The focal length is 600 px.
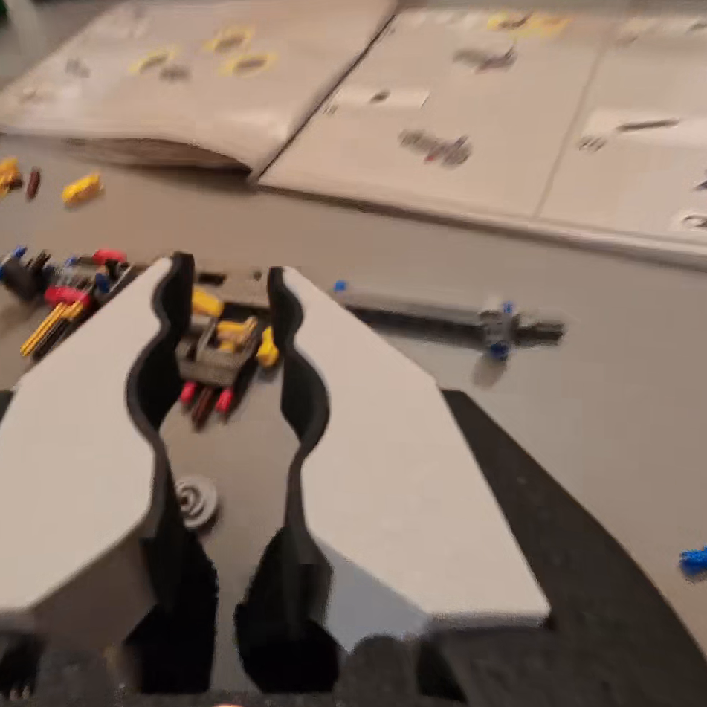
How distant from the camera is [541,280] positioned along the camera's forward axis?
255 millimetres

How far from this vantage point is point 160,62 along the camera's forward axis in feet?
1.312

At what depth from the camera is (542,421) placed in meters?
0.216

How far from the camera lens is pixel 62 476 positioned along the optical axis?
0.074 meters

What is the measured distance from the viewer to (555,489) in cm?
8.5

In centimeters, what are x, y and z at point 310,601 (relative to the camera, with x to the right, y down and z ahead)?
(-0.6, 3.1, 7.6)

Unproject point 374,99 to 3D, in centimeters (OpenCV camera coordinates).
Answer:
(0.8, -14.5, 34.3)

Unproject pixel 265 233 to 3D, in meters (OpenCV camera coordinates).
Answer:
(-0.045, -0.059, 0.286)

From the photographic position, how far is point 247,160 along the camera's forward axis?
29.9 cm

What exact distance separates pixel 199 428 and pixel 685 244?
0.649 feet

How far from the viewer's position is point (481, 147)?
1.009 feet

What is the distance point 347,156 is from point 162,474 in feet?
0.865

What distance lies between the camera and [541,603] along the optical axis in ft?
0.232

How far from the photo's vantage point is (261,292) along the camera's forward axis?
0.820ft
